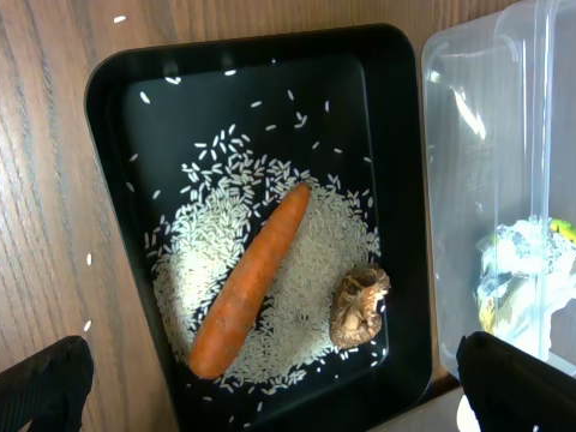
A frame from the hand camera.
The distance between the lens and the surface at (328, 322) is 11.5 inches.
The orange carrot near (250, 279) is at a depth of 9.3 inches.
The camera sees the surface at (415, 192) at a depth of 10.3 inches.
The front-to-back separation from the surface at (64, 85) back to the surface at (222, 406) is 3.0 inches.
